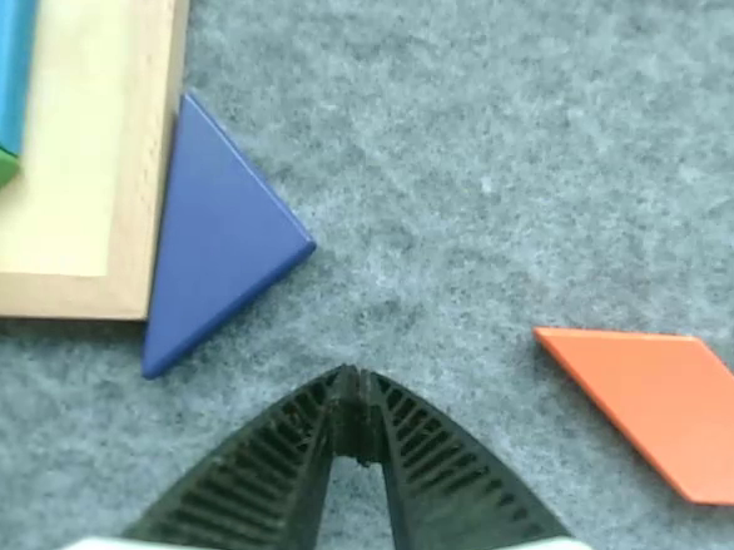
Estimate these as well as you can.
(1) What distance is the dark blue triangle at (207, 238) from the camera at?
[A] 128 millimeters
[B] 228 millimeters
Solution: A
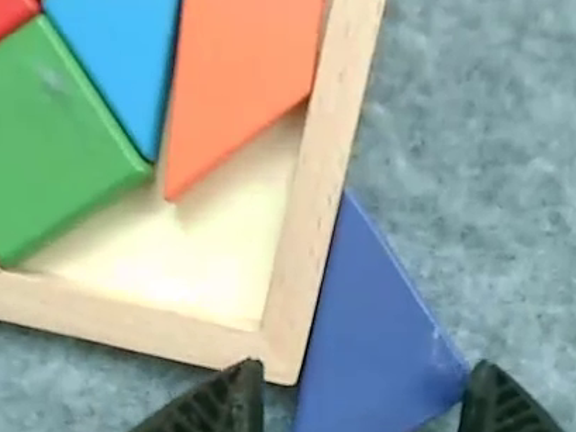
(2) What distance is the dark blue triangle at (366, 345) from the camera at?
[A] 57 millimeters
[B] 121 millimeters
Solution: B
